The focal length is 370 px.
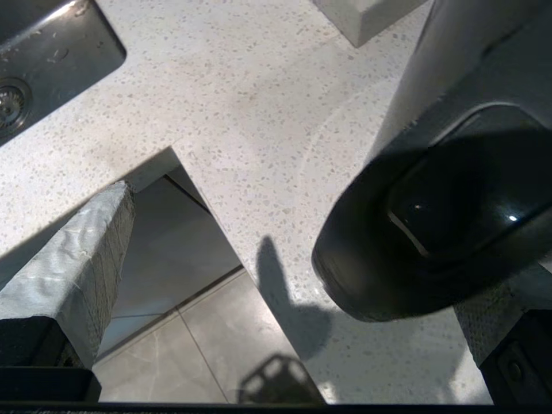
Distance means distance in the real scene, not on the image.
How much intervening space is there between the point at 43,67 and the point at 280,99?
1.723ft

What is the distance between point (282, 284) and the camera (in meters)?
0.28

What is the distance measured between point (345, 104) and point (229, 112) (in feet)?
0.32

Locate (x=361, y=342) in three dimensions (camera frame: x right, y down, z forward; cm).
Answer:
(5.9, 9.6, 26.4)

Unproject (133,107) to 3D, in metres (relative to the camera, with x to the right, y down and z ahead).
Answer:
(-0.130, -0.091, 0.330)

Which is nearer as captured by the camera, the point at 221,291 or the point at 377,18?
the point at 377,18

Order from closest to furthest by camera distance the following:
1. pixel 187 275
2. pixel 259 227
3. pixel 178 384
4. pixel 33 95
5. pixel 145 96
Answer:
pixel 259 227 → pixel 145 96 → pixel 33 95 → pixel 187 275 → pixel 178 384

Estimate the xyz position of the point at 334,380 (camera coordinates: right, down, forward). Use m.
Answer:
(0.040, 0.121, 0.259)

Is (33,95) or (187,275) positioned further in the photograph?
(187,275)

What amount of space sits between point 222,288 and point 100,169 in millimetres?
845

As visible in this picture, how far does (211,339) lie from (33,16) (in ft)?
2.95

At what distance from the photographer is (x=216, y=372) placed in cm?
106.5

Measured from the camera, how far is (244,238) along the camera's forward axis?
0.29 m

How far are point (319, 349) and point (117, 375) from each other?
1.07 m

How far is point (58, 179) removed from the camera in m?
0.32

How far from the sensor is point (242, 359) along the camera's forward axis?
1064 mm

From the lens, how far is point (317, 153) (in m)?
0.30

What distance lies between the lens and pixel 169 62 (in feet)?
1.11

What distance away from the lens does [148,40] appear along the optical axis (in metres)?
0.35

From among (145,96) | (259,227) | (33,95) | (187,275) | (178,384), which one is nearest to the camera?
(259,227)

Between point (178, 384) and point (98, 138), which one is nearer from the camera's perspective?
point (98, 138)

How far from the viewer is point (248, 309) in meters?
1.09

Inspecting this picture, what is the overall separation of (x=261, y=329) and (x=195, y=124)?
2.853 ft
